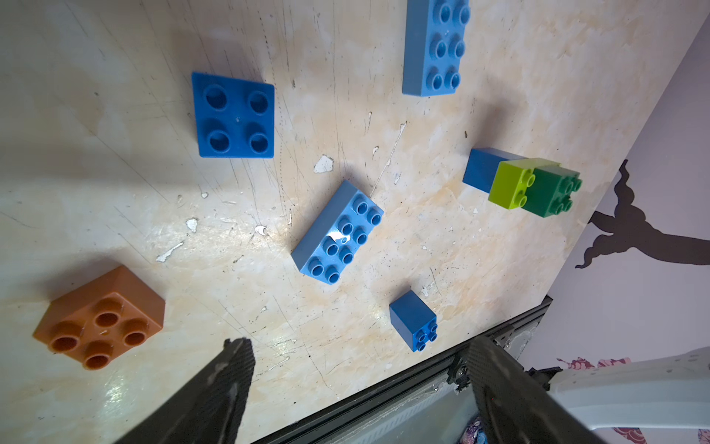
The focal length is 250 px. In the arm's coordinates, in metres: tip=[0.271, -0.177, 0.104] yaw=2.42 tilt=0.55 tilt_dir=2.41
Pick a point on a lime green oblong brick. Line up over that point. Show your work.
Lime green oblong brick: pixel (514, 179)
Spot straight below the gripper: (285, 236)
Error right in the picture ≈ 0.162 m
Error up in the picture ≈ 0.024 m
Picture right, in the arm's axes = (cos(yaw), sin(yaw)) = (cos(2.42), sin(2.42)) = (-0.751, 0.661)
Picture up, in the arm's axes = (-sin(yaw), cos(yaw)) = (-0.661, -0.751)
Move = error right * picture right + error up * picture up = 0.162 * (-0.751, 0.661) + 0.024 * (-0.661, -0.751) = (-0.138, 0.089) m
New position = tip + move = (0.271, -0.177) + (-0.138, 0.089) = (0.133, -0.088) m
Distance to move = sqrt((-0.138)^2 + 0.089^2) = 0.164 m
Lined up to begin with (within 0.02 m)? 0.164 >= 0.02, so no
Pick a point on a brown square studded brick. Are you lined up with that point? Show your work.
Brown square studded brick: pixel (104, 318)
Spot straight below the gripper: (285, 236)
Error right in the picture ≈ -0.088 m
Error up in the picture ≈ -0.001 m
Picture right, in the arm's axes = (cos(yaw), sin(yaw)) = (cos(2.42), sin(2.42)) = (-0.751, 0.661)
Picture up, in the arm's axes = (-sin(yaw), cos(yaw)) = (-0.661, -0.751)
Move = error right * picture right + error up * picture up = -0.088 * (-0.751, 0.661) + (-0.001) * (-0.661, -0.751) = (0.067, -0.057) m
New position = tip + move = (0.271, -0.177) + (0.067, -0.057) = (0.338, -0.234) m
Distance to move = sqrt(0.067^2 + (-0.057)^2) = 0.088 m
Lined up (within 0.02 m)? 0.088 >= 0.02, so no
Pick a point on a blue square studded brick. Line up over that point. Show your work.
Blue square studded brick: pixel (233, 102)
Spot straight below the gripper: (285, 236)
Error right in the picture ≈ -0.018 m
Error up in the picture ≈ 0.080 m
Picture right, in the arm's axes = (cos(yaw), sin(yaw)) = (cos(2.42), sin(2.42)) = (-0.751, 0.661)
Picture up, in the arm's axes = (-sin(yaw), cos(yaw)) = (-0.661, -0.751)
Move = error right * picture right + error up * picture up = -0.018 * (-0.751, 0.661) + 0.080 * (-0.661, -0.751) = (-0.039, -0.072) m
New position = tip + move = (0.271, -0.177) + (-0.039, -0.072) = (0.232, -0.249) m
Distance to move = sqrt((-0.039)^2 + (-0.072)^2) = 0.082 m
Lined up to begin with (within 0.02 m)? 0.082 >= 0.02, so no
